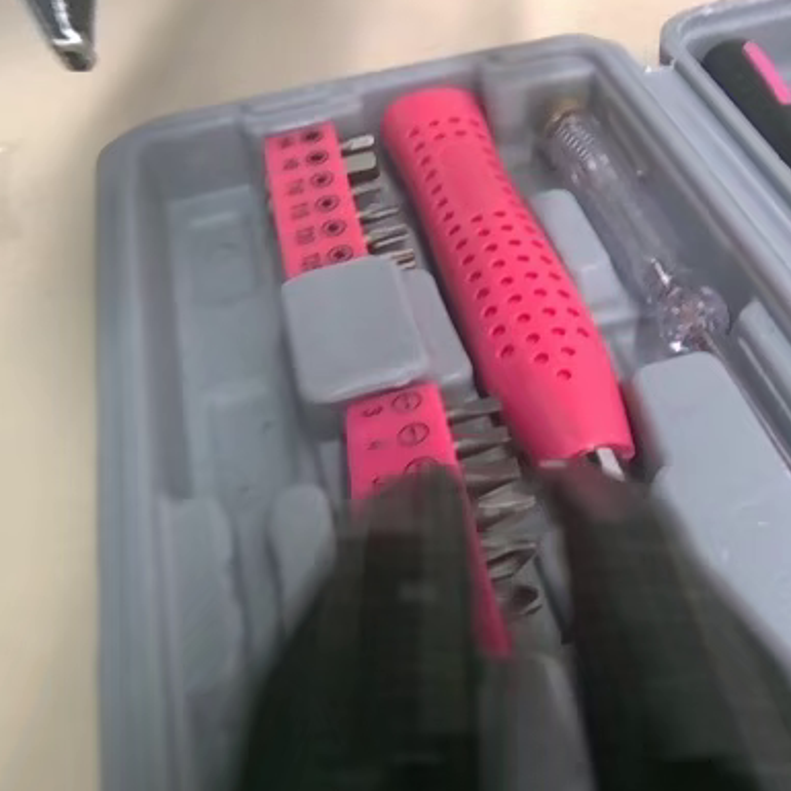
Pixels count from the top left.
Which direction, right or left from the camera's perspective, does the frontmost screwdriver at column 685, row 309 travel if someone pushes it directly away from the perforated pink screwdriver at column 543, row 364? right
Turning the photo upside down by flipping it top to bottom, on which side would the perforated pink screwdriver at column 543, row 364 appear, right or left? right
